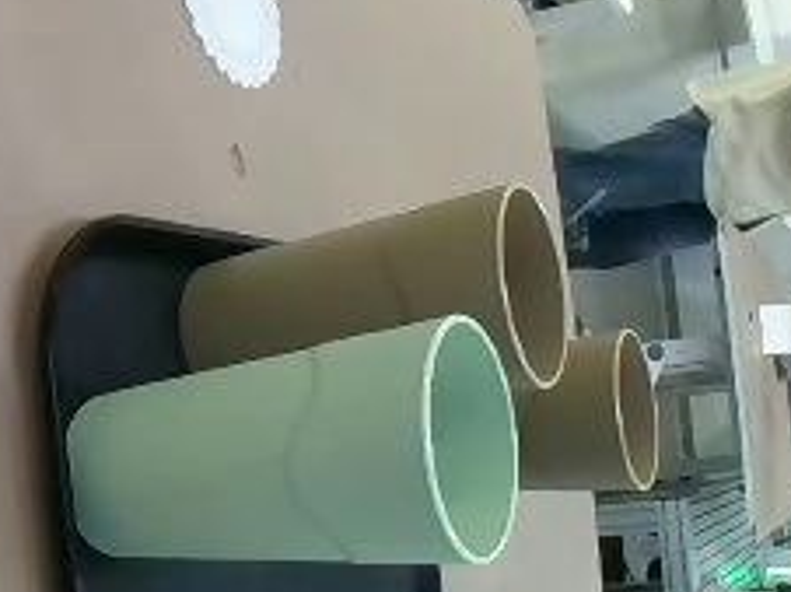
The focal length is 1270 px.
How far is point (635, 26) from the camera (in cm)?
402.7
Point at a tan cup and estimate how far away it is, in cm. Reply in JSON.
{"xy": [474, 257], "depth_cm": 48.6}
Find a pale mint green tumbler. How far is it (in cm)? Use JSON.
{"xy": [365, 450], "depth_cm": 40.8}
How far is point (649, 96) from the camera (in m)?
4.186
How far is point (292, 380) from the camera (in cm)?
43.5
